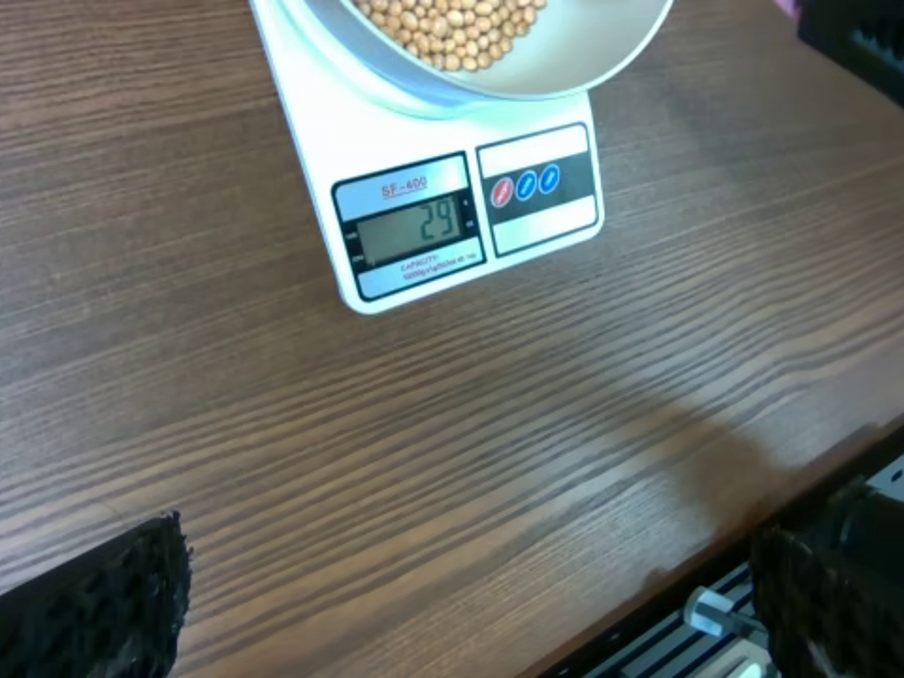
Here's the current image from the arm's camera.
[request] Give the straight-line distance between the scale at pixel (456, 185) and the tool tip.
[reply] 0.223 m
